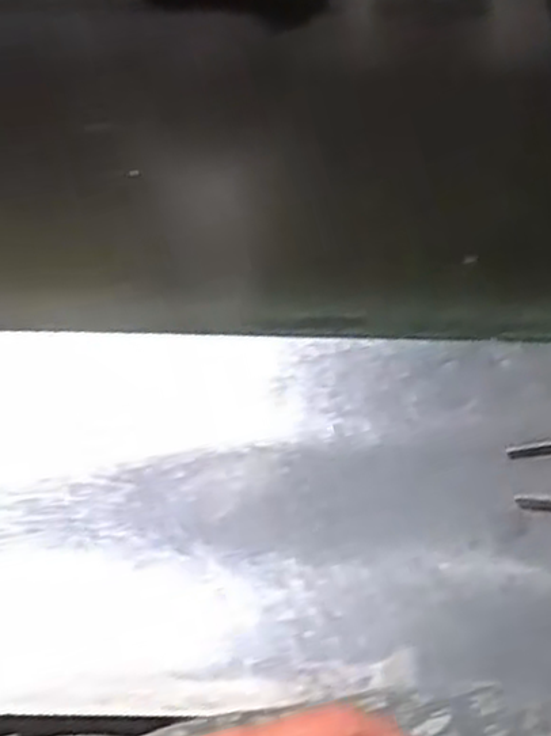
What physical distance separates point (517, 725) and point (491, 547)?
0.16 m

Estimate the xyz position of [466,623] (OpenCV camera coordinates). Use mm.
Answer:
(99, 132, 519)

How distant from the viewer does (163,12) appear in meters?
0.86

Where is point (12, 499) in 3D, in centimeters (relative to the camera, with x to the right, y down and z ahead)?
(-14.5, 7.2, 58.1)

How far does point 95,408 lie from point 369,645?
0.21m

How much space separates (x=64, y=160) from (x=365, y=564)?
0.42 m

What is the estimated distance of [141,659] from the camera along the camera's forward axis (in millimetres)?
533

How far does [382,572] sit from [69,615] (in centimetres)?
16.7

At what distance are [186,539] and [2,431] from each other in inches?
5.06

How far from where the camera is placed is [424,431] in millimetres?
585

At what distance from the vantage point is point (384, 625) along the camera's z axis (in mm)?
526

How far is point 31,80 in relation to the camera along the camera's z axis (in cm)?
84.5

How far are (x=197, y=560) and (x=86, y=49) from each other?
1.578ft

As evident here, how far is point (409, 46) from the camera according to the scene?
2.768 feet

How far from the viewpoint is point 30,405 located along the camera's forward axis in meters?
0.61

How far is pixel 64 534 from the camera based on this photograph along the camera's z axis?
570mm

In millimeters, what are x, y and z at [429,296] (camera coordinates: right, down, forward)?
(105, -49, 670)

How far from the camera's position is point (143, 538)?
22.28 inches
